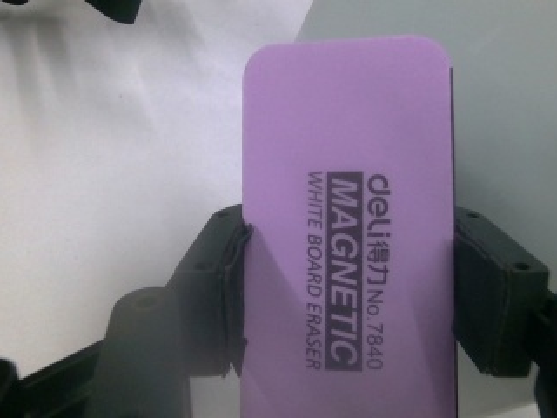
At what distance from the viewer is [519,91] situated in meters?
0.12

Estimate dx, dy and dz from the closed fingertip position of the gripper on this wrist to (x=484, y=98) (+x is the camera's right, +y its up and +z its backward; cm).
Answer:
(5.5, 4.8, -1.7)

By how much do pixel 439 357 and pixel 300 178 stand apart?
52 millimetres

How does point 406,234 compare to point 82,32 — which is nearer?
point 406,234

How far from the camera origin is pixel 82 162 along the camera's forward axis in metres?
0.24

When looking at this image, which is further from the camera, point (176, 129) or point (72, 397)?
point (176, 129)

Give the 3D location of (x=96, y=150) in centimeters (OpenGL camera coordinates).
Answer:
(-11.5, 3.7, -24.9)

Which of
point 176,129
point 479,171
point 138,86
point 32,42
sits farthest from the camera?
point 32,42

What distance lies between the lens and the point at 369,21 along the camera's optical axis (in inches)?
6.78

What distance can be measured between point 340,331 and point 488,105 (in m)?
0.10

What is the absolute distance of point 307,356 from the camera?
0.288 ft

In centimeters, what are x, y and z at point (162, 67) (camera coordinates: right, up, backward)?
(-8.7, 10.8, -29.4)

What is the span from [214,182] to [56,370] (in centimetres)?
17.7

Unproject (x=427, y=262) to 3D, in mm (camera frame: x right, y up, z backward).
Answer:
(34, -12, -83)

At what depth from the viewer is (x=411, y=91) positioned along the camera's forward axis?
0.08 meters

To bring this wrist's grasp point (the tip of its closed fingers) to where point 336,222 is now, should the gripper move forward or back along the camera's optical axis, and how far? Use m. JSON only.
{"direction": "back", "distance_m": 0.024}

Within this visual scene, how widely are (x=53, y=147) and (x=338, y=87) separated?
8.84 inches

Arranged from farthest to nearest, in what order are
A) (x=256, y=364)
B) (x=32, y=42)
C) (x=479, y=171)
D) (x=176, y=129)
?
(x=32, y=42) → (x=176, y=129) → (x=479, y=171) → (x=256, y=364)

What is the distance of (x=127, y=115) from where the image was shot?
0.873ft

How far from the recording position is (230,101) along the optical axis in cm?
27.6

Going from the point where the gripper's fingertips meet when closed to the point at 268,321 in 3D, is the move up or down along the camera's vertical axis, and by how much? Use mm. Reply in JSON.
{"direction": "down", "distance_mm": 18}

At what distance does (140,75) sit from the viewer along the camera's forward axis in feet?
0.94

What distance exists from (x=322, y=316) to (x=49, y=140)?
0.24 meters

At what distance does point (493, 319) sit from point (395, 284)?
0.02 metres

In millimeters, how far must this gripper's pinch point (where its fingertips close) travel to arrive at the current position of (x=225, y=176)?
141

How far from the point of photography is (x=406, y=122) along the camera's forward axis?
8.4 centimetres
